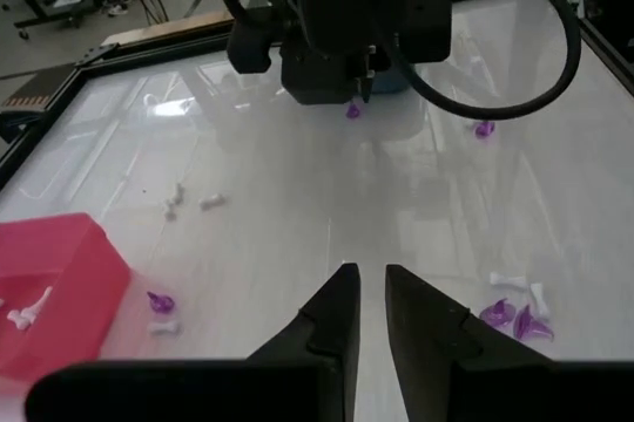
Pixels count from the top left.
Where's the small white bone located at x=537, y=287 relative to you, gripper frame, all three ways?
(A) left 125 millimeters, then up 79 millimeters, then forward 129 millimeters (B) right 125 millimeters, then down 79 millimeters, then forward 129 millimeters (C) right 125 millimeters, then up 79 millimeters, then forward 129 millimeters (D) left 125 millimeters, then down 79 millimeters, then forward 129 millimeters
(B) right 125 millimeters, then down 79 millimeters, then forward 129 millimeters
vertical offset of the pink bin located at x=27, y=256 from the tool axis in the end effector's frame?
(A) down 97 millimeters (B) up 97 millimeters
(A) down 97 millimeters
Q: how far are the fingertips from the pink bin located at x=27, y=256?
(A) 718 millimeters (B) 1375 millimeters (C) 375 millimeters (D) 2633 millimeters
(C) 375 millimeters
